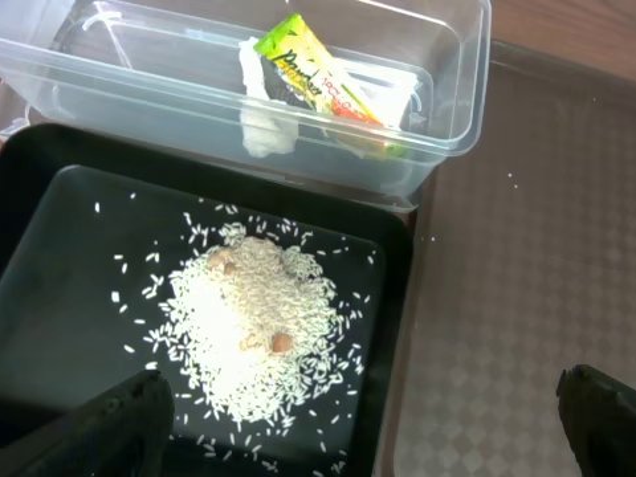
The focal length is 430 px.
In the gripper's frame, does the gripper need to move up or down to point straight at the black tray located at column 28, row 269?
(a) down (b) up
a
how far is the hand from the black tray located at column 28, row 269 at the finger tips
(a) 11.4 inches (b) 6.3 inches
a
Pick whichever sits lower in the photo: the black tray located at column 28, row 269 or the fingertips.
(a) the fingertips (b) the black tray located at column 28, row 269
a
